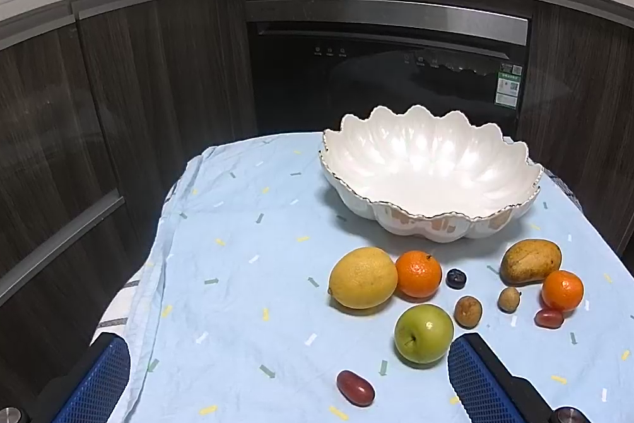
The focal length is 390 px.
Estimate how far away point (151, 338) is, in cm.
32.8
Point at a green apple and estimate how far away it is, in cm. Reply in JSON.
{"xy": [424, 330], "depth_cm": 27.8}
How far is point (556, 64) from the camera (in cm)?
53.0
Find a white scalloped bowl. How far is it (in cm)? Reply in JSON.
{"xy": [445, 179], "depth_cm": 51.4}
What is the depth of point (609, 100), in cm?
50.4
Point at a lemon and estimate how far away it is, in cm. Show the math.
Pixel: (364, 276)
Endpoints: (329, 278), (397, 278)
Span in the image = 397 − 329 = 68 px
Actual span ≈ 6.0 cm
Distance from the camera = focal length × actual span ÷ span in the image = 390 × 6.0 ÷ 68 = 34.4 cm
